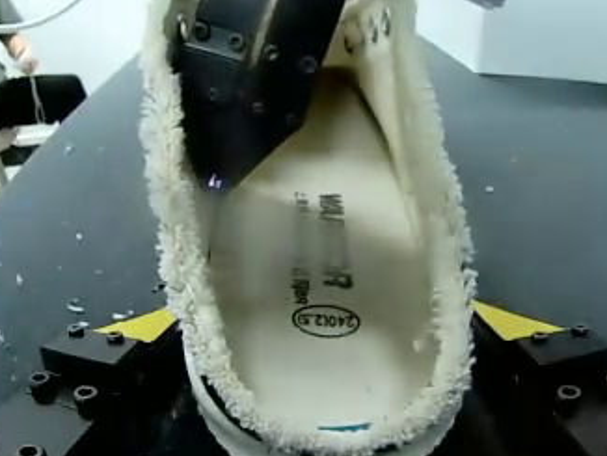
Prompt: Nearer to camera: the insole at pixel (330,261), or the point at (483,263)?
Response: the insole at pixel (330,261)

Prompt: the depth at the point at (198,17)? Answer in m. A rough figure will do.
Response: Maybe 0.11 m.

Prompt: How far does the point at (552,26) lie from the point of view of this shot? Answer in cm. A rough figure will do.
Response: Somewhere near 31 cm.

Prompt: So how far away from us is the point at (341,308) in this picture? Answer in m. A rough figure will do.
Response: About 0.11 m.

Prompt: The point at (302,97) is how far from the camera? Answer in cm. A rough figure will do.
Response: Roughly 12 cm from the viewpoint.

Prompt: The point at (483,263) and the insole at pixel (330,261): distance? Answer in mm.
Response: Around 72 mm.

